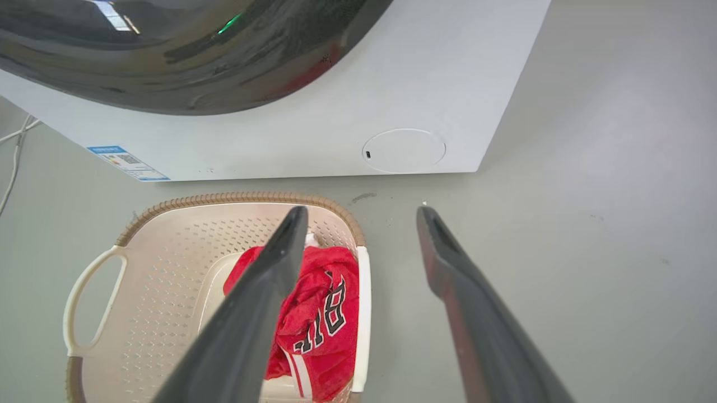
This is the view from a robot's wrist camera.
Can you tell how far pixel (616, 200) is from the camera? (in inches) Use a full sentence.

The distance from the camera to pixel (616, 200) is 16.9 in.

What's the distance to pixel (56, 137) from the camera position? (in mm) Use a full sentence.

Pixel (56, 137) lies at roughly 754 mm from the camera.

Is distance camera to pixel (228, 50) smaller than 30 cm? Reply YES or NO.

YES

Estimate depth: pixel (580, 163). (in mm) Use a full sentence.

Pixel (580, 163) appears at a camera distance of 466 mm.

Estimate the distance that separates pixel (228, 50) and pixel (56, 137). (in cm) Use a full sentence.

The real-world distance between pixel (228, 50) and pixel (56, 137) is approximately 91.4 cm.

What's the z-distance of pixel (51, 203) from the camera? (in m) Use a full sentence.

Pixel (51, 203) appears at a camera distance of 0.639 m.

